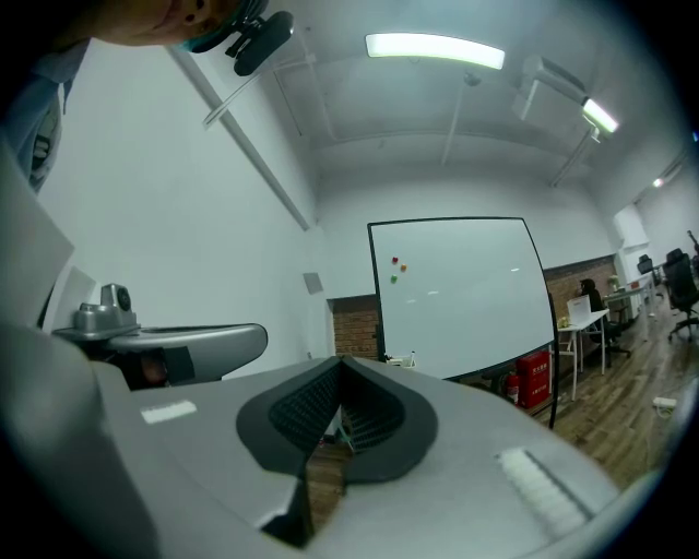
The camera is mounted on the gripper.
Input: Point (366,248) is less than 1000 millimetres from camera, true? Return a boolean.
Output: False
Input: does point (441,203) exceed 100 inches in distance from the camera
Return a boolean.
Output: False
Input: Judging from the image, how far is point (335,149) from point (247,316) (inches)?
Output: 78.6
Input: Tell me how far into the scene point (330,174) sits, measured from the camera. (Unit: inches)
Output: 80.0
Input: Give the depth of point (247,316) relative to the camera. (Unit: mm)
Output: 740
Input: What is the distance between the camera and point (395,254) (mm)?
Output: 856
